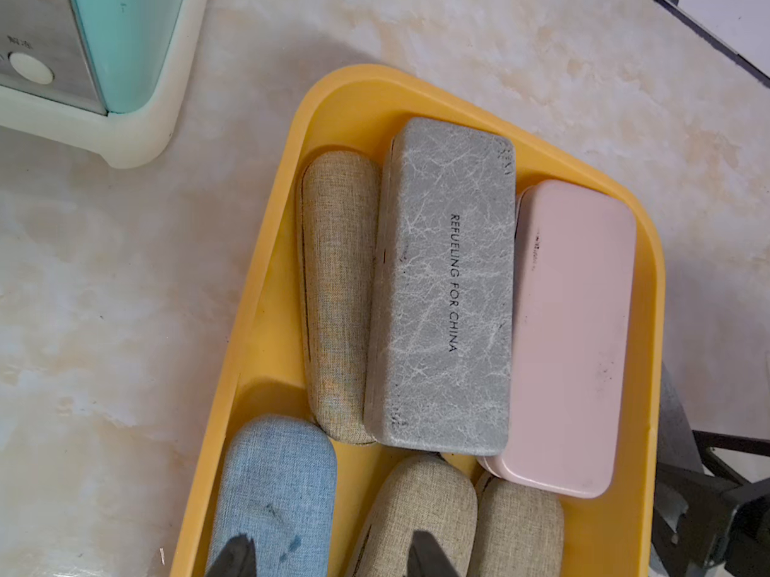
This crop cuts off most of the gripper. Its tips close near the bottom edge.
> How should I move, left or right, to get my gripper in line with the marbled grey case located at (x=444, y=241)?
Easy: right.
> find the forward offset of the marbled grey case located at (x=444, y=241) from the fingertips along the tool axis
About 5.7 in.
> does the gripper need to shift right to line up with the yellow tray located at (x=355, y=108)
Yes.
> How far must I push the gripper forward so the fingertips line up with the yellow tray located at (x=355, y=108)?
Still 7.3 in.
